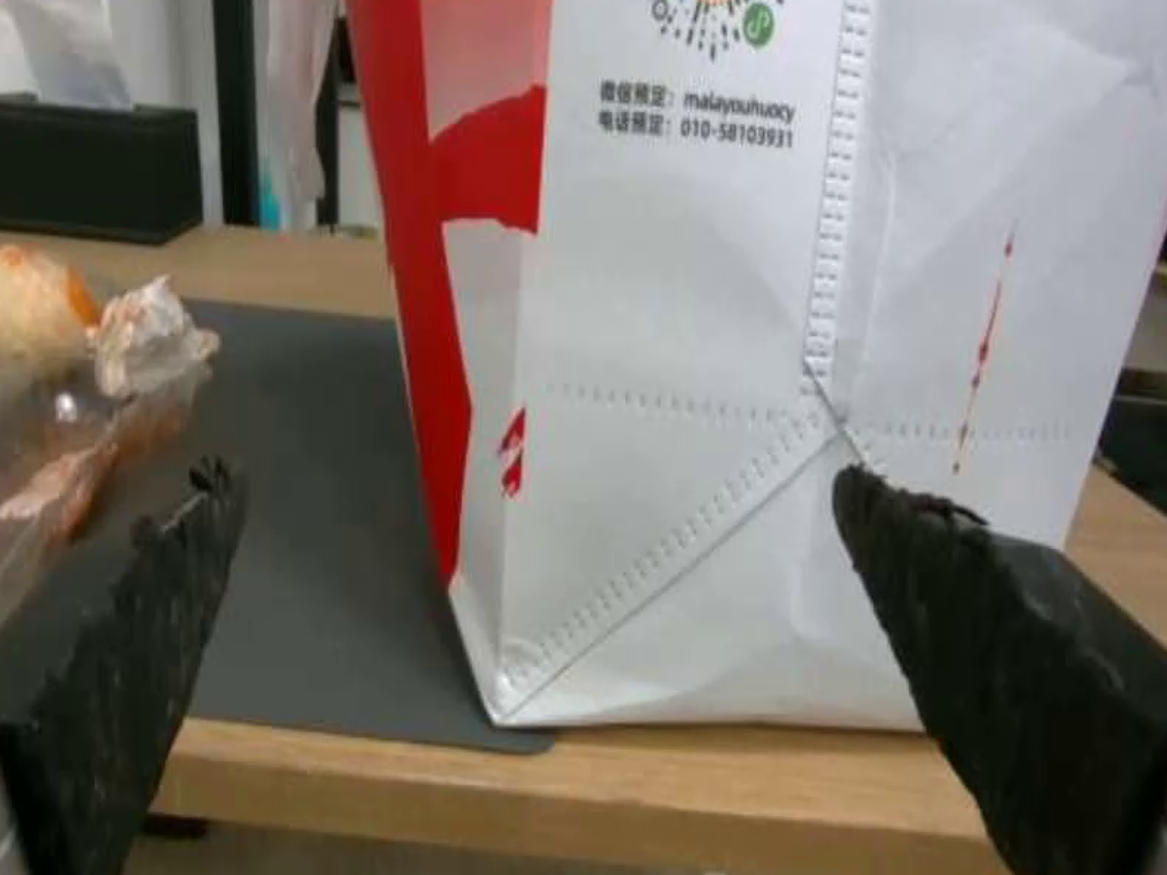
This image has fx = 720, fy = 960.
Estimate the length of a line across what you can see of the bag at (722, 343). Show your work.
True size ≈ 24.6 cm
Edge pixels: (403, 343), (1126, 343)
Size in pixels = 1126 - 403 = 723 px
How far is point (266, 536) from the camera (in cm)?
35.6
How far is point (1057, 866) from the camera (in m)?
0.082
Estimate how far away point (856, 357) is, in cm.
22.5
